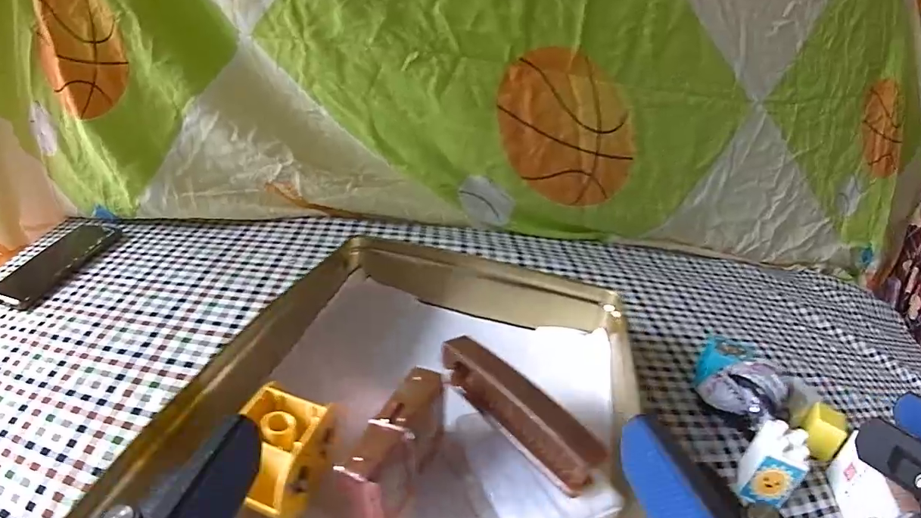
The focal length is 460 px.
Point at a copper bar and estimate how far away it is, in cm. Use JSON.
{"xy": [521, 416], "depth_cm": 19.1}
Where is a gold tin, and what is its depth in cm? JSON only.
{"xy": [627, 378], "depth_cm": 22.7}
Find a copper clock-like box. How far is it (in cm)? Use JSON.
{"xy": [389, 472], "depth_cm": 16.7}
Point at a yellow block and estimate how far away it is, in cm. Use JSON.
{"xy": [287, 454], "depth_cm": 15.9}
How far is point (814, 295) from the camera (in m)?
0.465
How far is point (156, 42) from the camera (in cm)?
34.2
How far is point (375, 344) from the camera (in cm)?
29.2
